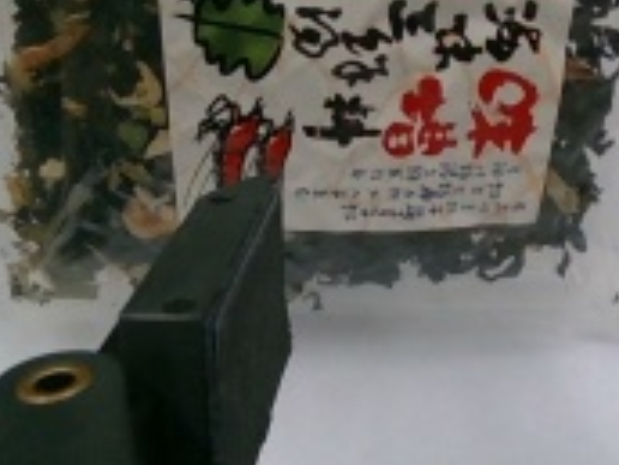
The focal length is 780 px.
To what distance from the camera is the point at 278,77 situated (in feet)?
0.745

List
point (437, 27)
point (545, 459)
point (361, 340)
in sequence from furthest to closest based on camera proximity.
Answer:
point (361, 340), point (545, 459), point (437, 27)

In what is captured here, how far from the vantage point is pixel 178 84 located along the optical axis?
22.7cm

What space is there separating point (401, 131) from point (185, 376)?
180 millimetres

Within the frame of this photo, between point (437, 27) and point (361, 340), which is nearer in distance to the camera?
point (437, 27)

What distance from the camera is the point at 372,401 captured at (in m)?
0.289

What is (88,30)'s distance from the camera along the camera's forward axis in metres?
0.222

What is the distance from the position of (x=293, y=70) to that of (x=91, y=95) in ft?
0.194

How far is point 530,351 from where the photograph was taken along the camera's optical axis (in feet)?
0.984

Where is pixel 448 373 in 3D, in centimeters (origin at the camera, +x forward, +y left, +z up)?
(29.5, -5.3, -5.3)

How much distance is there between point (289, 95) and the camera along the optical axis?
23.1cm

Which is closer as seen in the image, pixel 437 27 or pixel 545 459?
pixel 437 27

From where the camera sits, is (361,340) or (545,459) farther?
(361,340)

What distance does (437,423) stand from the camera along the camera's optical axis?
0.281m

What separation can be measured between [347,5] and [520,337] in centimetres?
15.5

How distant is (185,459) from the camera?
0.076 m

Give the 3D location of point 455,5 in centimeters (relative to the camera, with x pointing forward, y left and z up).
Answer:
(22.1, -4.3, 6.6)

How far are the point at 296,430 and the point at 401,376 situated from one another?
44 mm

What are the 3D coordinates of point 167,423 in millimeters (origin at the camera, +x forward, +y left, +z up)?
(75, 13, -17)

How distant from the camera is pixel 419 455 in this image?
0.895ft

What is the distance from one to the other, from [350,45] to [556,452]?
6.22 inches

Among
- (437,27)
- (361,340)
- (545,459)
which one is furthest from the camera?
(361,340)

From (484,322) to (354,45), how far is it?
138mm
